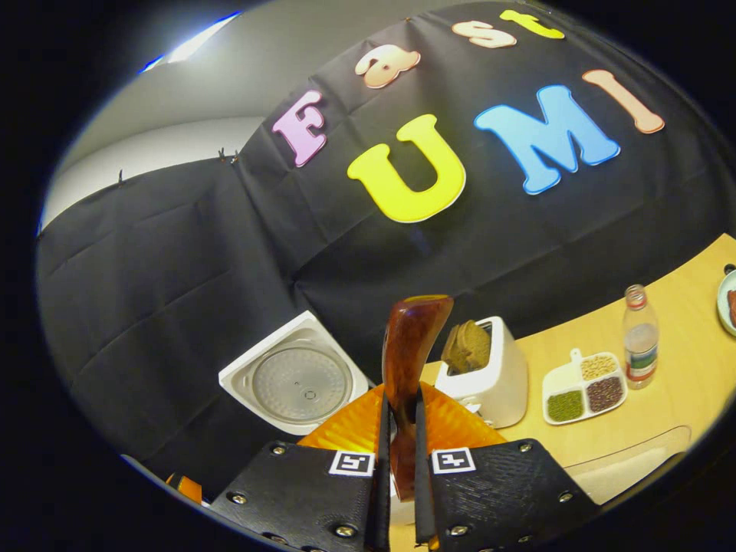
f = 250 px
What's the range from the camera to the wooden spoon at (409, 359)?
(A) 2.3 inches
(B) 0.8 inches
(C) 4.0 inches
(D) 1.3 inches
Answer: (C)
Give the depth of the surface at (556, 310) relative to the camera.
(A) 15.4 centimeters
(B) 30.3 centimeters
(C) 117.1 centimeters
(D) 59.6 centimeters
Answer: (D)
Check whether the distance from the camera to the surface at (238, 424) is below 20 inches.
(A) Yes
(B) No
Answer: (B)
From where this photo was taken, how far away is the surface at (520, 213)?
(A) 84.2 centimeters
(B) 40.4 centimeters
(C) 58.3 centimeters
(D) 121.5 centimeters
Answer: (C)
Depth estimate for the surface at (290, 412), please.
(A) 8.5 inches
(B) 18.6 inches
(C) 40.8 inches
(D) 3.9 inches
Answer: (B)
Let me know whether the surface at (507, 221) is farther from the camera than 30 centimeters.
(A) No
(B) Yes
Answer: (B)
